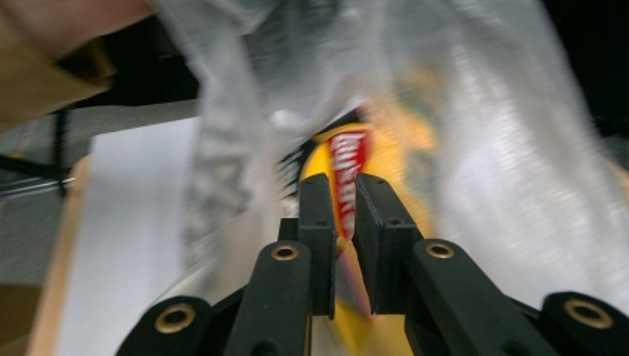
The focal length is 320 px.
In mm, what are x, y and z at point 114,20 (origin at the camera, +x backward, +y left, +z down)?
(-188, 117, -93)

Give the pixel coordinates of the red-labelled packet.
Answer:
(346, 152)

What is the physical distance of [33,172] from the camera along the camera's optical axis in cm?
114.0

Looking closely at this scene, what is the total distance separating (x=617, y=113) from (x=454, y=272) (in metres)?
1.62

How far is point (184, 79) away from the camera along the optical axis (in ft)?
4.16

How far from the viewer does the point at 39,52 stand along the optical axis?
0.18 meters

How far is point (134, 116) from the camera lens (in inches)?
55.51

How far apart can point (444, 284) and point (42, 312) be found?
0.33 meters

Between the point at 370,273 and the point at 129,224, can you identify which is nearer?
the point at 370,273

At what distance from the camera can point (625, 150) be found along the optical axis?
4.060 ft

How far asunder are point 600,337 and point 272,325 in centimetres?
5.5

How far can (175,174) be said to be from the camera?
337mm

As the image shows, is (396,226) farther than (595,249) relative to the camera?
No

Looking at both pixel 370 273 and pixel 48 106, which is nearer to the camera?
pixel 370 273

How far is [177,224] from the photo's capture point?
301mm

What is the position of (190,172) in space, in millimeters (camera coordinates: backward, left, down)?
(-338, 129, -5)

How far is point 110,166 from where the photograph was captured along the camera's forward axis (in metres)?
0.34

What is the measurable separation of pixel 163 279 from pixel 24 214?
1.25 metres
